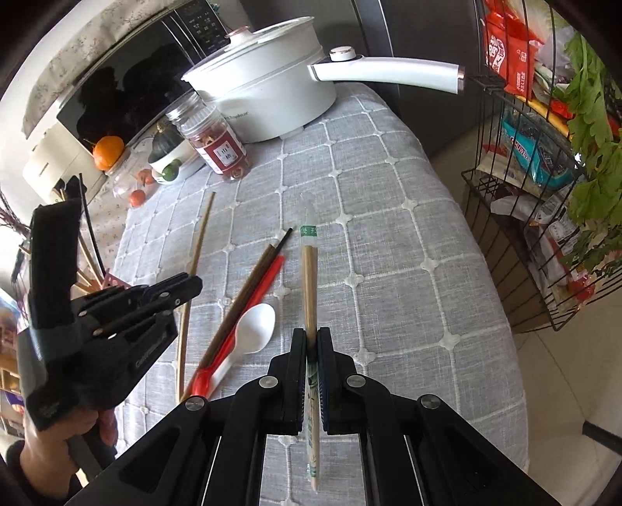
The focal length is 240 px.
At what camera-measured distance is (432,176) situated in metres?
0.23

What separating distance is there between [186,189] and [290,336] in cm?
34.8

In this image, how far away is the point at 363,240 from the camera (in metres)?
0.23

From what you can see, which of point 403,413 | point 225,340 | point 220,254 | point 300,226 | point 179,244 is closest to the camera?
point 403,413

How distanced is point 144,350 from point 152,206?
1.438 ft

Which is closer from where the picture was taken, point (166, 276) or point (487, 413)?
point (487, 413)

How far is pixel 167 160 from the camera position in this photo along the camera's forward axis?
336 mm

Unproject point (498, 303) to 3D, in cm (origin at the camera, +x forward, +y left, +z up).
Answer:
(16.4, -16.4, -2.6)

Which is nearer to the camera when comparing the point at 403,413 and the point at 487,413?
the point at 403,413

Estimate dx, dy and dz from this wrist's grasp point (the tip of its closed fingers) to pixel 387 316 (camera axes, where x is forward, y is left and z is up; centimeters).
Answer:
(6.4, -6.1, 0.1)

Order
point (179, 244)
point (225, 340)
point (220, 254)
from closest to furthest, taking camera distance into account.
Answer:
point (225, 340) < point (220, 254) < point (179, 244)

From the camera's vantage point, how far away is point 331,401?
0.07 m

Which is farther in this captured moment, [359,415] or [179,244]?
[179,244]

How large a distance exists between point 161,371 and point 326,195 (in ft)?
0.99

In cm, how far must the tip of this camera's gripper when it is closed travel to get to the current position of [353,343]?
7.5

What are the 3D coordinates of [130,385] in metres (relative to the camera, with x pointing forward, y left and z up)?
(0.083, 0.090, -0.055)

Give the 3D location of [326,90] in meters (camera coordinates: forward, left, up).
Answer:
(0.302, -0.022, 0.292)

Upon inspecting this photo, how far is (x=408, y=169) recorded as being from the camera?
24.4 centimetres

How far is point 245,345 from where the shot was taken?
224 millimetres

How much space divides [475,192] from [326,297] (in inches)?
12.66

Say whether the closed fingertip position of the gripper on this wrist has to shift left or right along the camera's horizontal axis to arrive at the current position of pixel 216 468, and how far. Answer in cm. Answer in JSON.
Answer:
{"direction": "left", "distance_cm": 2.5}

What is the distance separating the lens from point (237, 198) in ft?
1.05

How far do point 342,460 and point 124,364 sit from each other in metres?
0.17

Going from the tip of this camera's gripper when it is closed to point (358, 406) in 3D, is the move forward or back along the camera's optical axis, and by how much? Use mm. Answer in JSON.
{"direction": "back", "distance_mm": 61}

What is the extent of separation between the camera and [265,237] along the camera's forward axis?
10.74 inches

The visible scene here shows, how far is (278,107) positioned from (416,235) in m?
0.27

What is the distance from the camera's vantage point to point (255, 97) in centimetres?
26.3
